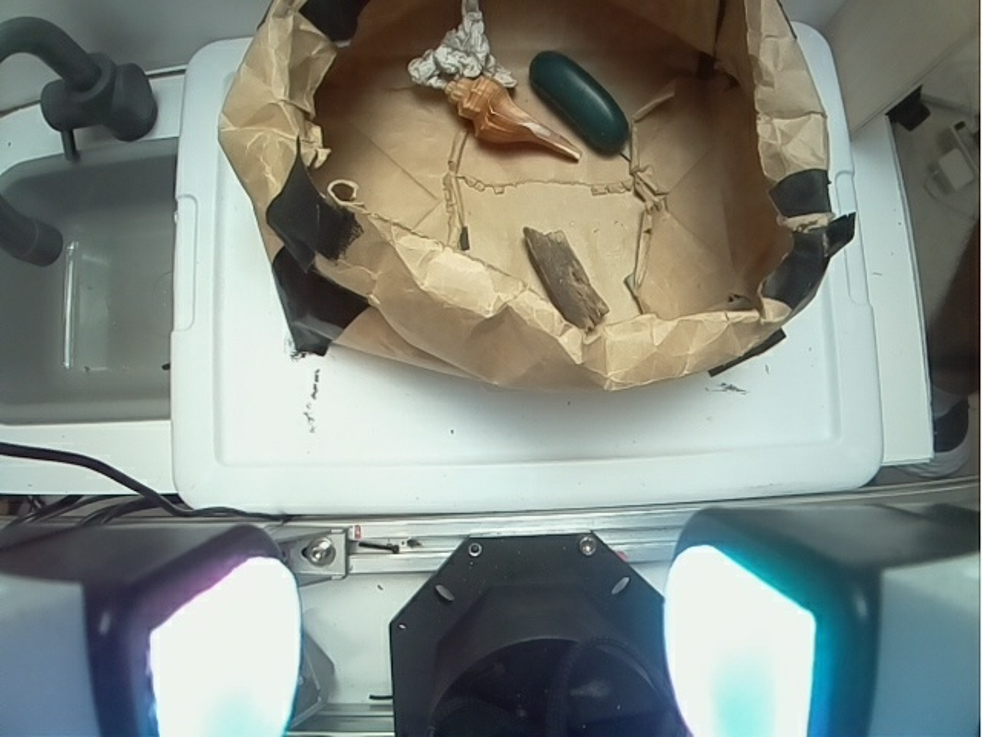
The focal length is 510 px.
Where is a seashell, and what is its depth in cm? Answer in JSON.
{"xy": [499, 109], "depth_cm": 28.4}
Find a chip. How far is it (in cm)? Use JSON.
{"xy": [562, 275], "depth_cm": 28.6}
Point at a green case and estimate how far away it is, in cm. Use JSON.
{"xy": [579, 100], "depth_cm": 28.7}
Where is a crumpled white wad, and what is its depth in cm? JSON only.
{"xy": [458, 59], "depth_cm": 27.8}
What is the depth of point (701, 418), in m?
0.287
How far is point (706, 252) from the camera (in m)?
0.289
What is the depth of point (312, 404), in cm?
29.0
